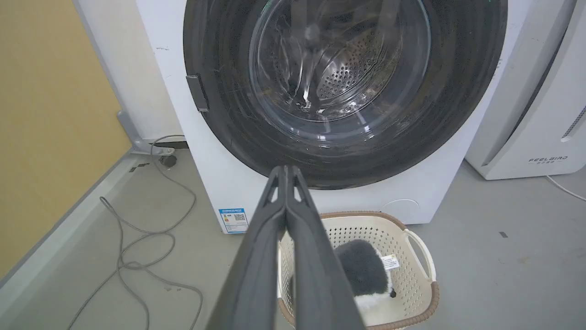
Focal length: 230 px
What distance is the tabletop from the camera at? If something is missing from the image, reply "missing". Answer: missing
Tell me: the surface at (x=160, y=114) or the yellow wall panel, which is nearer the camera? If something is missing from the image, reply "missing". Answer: The yellow wall panel.
